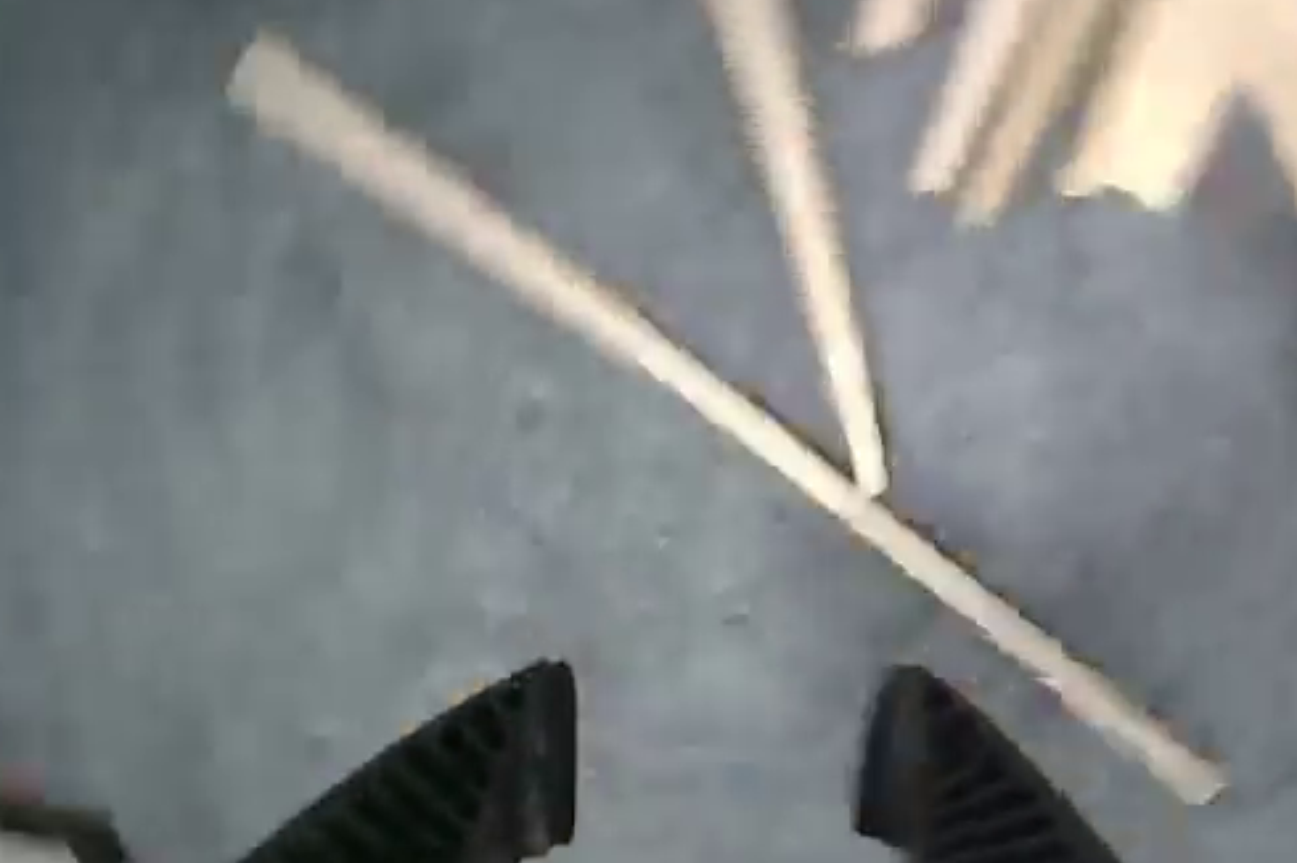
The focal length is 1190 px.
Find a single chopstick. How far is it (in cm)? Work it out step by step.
Location: (694, 387)
Edge pixels: (239, 59), (1215, 795)
Size in the image = √((1215 − 239)² + (795 − 59)²) = 1222 px
True size ≈ 19.8 cm
Depth = focal length × true size ÷ size in the image = 1190 × 19.8 ÷ 1222 = 19.3 cm
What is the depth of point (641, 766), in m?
0.213
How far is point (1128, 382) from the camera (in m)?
0.180
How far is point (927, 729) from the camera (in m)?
0.116
